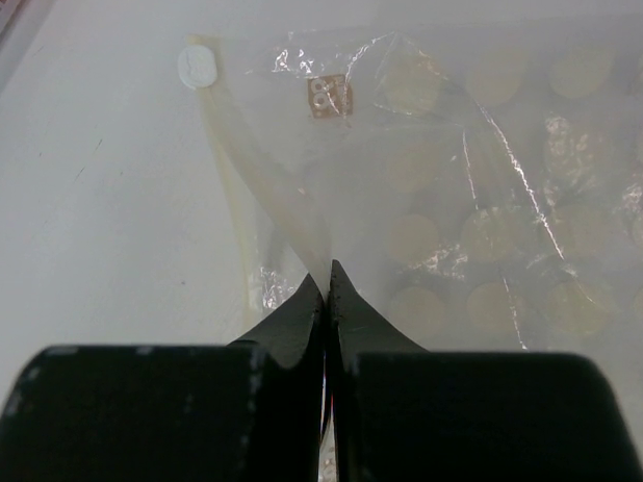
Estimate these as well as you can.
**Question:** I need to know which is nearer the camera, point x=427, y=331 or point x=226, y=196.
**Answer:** point x=427, y=331

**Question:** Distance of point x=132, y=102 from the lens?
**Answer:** 31.6 cm

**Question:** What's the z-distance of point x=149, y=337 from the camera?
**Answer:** 27.0 cm

